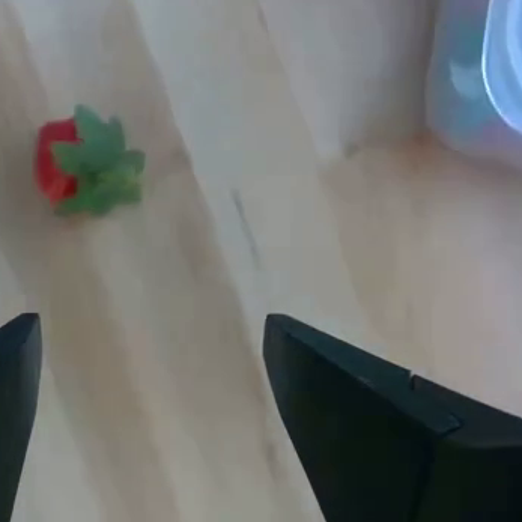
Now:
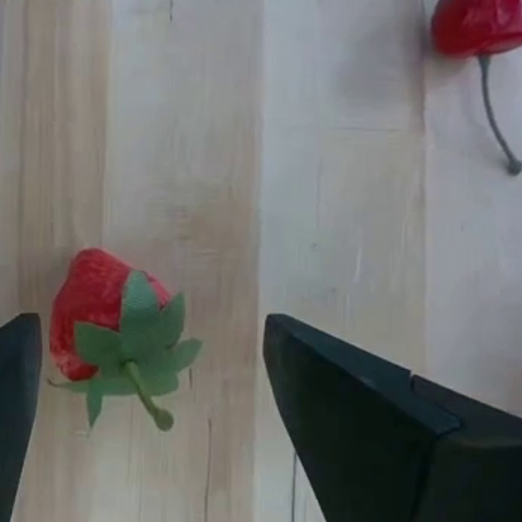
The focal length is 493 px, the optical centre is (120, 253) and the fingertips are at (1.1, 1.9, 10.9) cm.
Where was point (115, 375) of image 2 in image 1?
[91, 187]
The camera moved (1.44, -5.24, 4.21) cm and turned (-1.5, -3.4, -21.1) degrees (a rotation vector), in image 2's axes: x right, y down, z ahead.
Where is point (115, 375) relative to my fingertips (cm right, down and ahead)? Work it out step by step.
Same point in image 1: (91, 187)
Lens distortion: small
Without the rotation = (91, 187) rotated by (1.5, 3.4, 21.1) degrees = (148, 173)
Shift in y = 173 - 375 = -202 px
Pixels from centre = 173 - 253 = -80 px
Depth = (focal length * move down - pixels from centre * move ahead) / shift = (493 * (-5.24) - (-80) * 4.21) / (-202) = (-2583.32 - (-336.8)) / (-202) = -2246.52 / (-202) = 11.1 cm
Right of the camera = (x - centre x) * depth / focal length = (115 - 120) * 11.1 / 493 = -0.1 cm
Down from the camera = (y - centre y) * depth / focal length = (375 - 253) * 11.1 / 493 = 2.7 cm
From the fingertips = (right, down, depth) - fingertips = (-0.1, 2.7, 11.1) - (1.1, 1.9, 10.9) = (-1.2, 0.8, 0.2) cm
Would the fingertips close on that exact spot? yes
